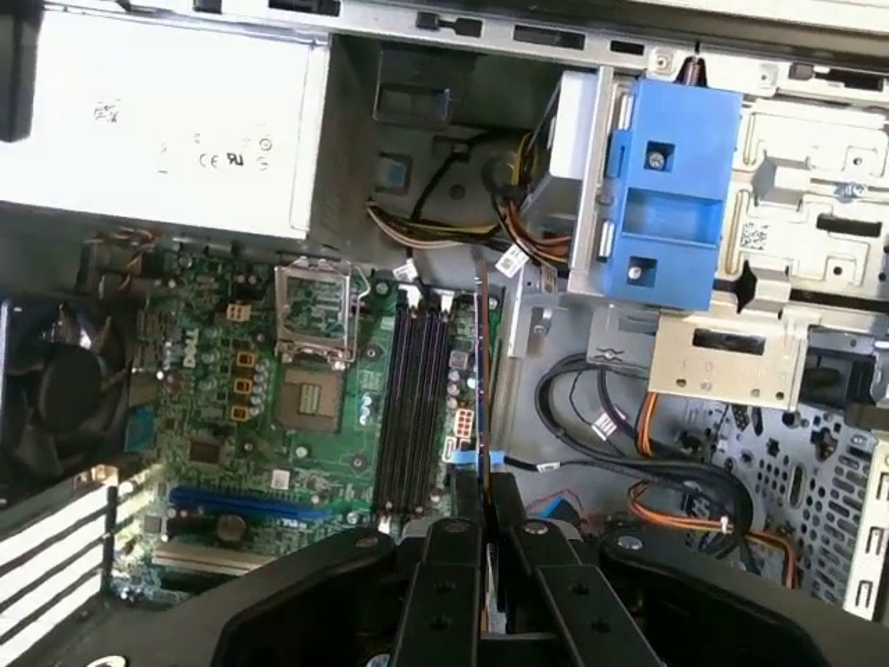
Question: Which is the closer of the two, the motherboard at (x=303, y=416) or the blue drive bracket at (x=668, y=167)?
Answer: the blue drive bracket

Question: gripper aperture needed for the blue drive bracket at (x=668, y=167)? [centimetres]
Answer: approx. 4.2 centimetres

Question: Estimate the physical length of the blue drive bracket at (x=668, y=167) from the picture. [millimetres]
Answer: approx. 81 millimetres

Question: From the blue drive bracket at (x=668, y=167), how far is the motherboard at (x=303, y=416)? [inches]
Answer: approx. 10.5 inches

